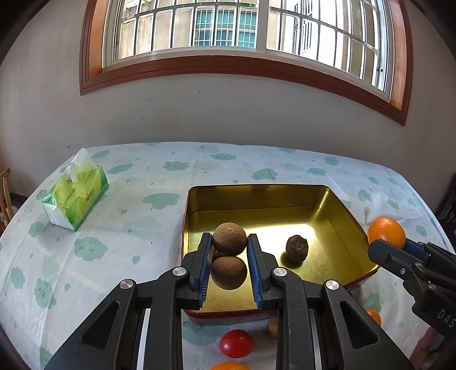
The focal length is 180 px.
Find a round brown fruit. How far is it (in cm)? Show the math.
Pixel: (229, 238)
Edges: (212, 239), (246, 239)
Apparent size = 246 - 212 = 34 px
Physical size ≈ 2.3 cm
Depth = focal length · physical size / apparent size = 180 · 2.3 / 34 = 12.2 cm
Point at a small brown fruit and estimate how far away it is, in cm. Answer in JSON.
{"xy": [273, 326], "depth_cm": 12.8}
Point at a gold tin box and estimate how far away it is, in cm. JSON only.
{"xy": [336, 228], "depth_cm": 25.1}
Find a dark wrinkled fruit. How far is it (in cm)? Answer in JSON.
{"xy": [297, 248], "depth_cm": 20.4}
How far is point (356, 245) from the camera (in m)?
0.200
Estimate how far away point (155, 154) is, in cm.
43.9
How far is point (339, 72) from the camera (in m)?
0.511
